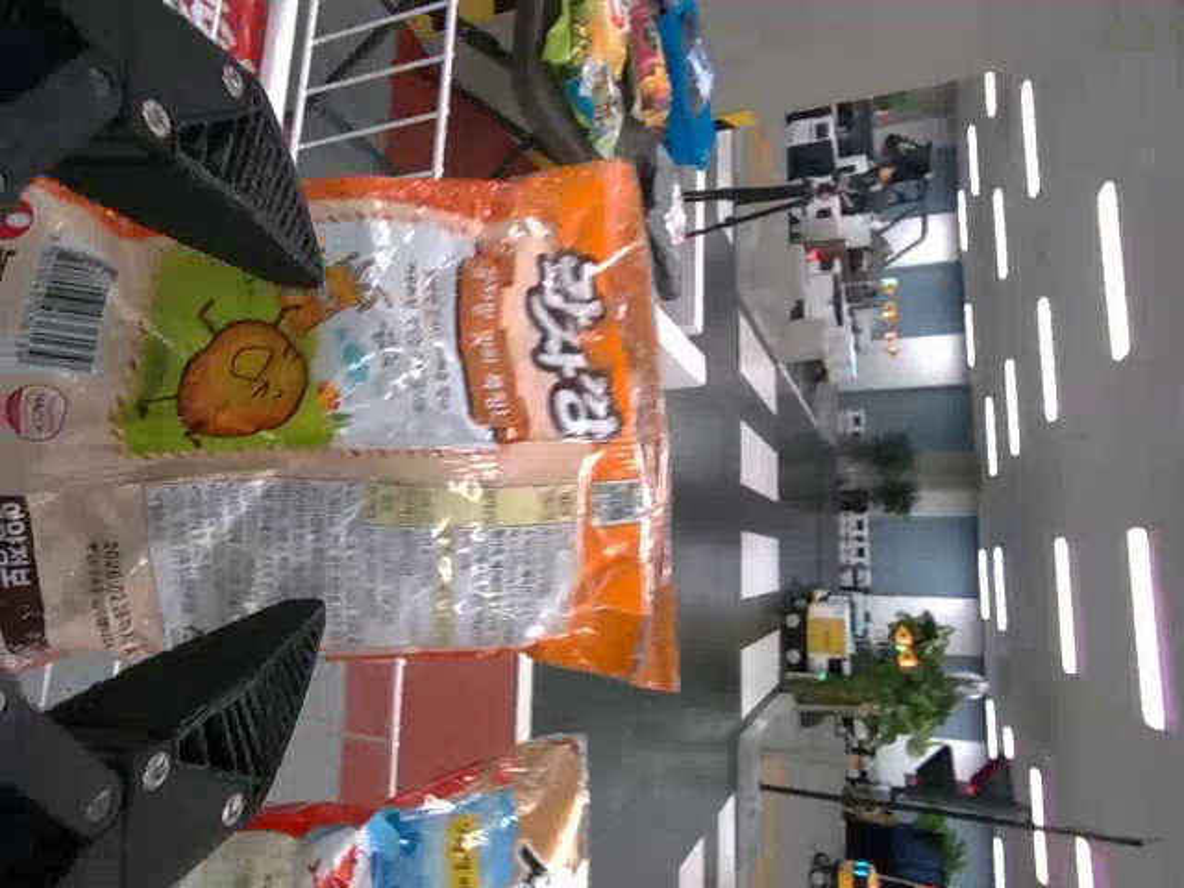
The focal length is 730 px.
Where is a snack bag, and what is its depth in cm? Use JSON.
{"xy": [417, 443], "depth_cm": 19.3}
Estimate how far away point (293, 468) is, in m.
0.19
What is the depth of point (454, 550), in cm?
20.0
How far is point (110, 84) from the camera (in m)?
0.10
